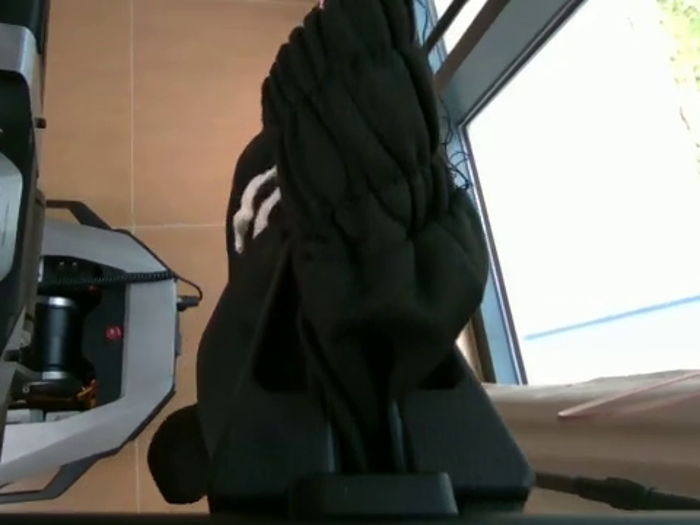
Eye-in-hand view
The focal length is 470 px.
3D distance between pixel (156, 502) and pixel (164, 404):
316 mm
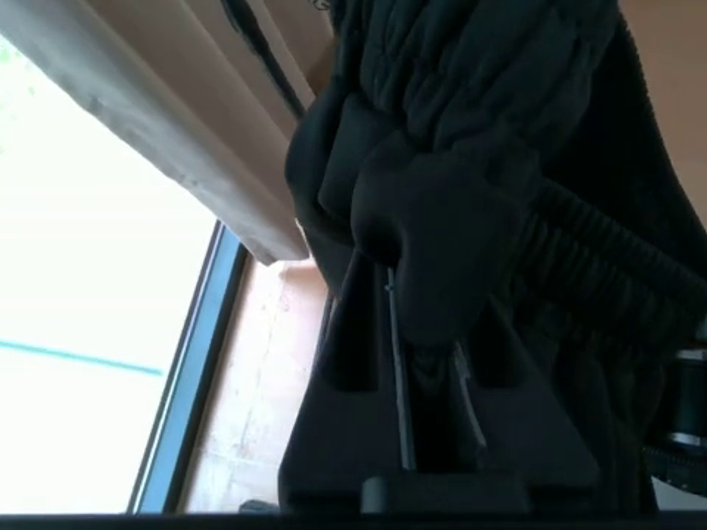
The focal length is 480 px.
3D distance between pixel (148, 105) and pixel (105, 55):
99 mm
